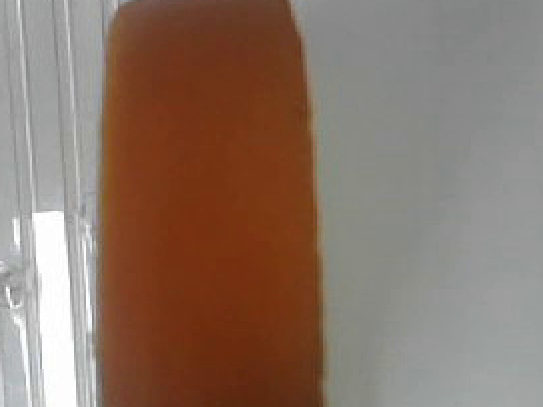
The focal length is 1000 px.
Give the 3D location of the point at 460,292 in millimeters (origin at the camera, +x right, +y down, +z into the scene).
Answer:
(40, 19, 218)

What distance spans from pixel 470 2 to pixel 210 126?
13.7 centimetres

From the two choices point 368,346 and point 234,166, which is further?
point 368,346

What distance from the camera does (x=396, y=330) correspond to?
21.9cm

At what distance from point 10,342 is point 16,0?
7.7 centimetres

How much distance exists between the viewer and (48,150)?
0.222m

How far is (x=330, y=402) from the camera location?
221 millimetres

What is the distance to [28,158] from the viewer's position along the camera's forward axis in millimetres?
223

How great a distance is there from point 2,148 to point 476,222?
105 mm

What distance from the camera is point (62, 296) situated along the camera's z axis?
0.735 ft

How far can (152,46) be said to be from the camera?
96mm

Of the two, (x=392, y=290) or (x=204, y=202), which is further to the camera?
(x=392, y=290)

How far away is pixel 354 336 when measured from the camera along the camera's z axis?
0.722 ft

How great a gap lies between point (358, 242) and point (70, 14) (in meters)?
0.081

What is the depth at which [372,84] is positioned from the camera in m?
0.217

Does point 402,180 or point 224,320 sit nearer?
point 224,320

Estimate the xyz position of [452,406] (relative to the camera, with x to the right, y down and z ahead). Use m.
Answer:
(0.039, 0.044, 0.219)

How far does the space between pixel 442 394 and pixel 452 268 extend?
0.090ft

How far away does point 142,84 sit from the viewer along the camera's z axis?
3.67 inches

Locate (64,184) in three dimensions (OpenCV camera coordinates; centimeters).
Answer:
(-4.7, -0.4, 22.2)
